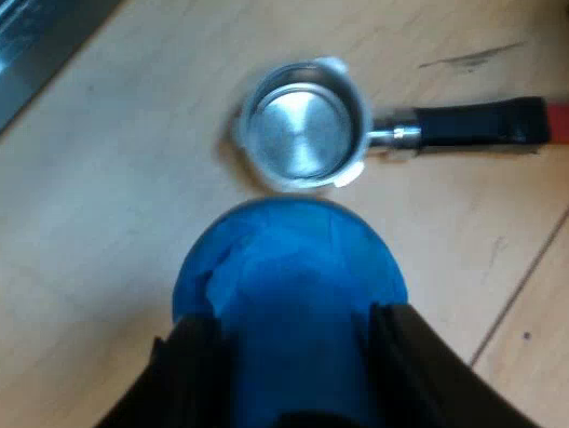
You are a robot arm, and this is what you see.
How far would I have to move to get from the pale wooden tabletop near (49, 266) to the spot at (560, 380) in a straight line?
Approx. 26.1 centimetres
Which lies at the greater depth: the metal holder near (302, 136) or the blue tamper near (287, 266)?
The metal holder
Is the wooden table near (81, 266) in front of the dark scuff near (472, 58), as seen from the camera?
Yes
